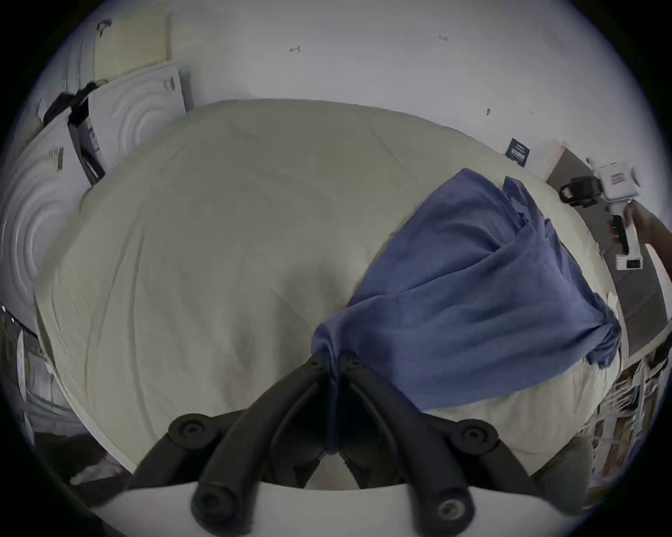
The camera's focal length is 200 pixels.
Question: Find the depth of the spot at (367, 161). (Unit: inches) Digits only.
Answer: 11.0

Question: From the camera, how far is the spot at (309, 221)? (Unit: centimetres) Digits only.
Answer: 19.1

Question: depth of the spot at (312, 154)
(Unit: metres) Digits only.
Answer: 0.276

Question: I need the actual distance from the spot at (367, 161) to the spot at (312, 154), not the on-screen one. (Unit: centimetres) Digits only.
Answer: 8.7

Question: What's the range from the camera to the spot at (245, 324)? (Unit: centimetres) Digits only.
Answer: 13.5

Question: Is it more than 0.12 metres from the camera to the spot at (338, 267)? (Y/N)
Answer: Y

